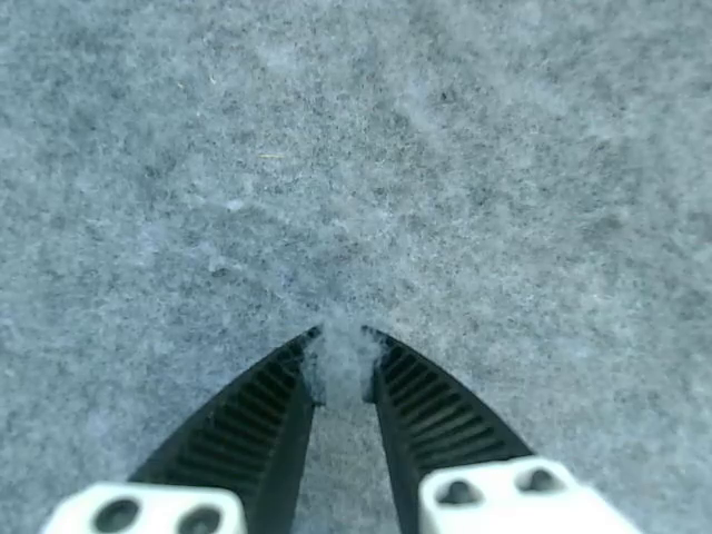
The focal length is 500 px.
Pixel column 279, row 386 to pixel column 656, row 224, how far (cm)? 10.1 cm.
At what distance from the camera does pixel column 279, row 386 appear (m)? 0.109 m.
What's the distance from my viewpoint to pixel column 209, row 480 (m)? 0.080 m.
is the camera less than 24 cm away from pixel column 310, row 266 Yes.
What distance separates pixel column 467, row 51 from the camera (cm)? 13.1 cm.
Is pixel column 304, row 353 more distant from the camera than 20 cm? No.
